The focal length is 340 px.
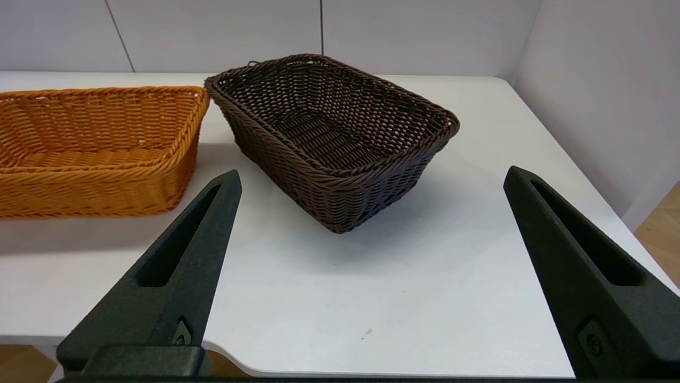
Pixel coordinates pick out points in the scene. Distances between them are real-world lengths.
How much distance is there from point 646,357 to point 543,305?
0.983 feet

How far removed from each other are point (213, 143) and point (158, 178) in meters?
0.202

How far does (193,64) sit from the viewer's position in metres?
0.756

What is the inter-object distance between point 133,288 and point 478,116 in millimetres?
647

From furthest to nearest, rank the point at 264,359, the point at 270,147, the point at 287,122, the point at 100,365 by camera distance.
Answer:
the point at 287,122 → the point at 270,147 → the point at 264,359 → the point at 100,365

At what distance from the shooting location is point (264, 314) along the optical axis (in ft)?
1.035

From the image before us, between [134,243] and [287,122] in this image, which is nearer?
[134,243]

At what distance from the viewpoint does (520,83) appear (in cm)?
74.8

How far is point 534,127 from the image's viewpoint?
0.597 m

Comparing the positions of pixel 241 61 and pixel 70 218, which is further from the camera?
pixel 241 61

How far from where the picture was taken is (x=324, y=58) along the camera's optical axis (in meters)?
0.557

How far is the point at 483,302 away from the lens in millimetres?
324

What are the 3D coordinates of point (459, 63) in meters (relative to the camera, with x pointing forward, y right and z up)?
(0.753, 0.261, 0.287)

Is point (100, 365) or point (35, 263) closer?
point (100, 365)

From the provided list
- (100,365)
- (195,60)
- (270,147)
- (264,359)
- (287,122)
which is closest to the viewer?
(100,365)

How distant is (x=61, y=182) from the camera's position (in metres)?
0.350

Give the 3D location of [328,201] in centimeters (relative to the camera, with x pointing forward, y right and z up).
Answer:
(34.8, -1.3, -0.9)

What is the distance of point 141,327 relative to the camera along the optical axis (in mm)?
67

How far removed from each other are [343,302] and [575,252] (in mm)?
262

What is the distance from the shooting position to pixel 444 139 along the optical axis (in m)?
0.372

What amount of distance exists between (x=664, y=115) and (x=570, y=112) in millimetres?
172

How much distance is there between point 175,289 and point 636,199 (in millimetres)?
578

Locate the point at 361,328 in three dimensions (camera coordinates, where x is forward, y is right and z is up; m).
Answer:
(0.305, 0.019, -0.120)
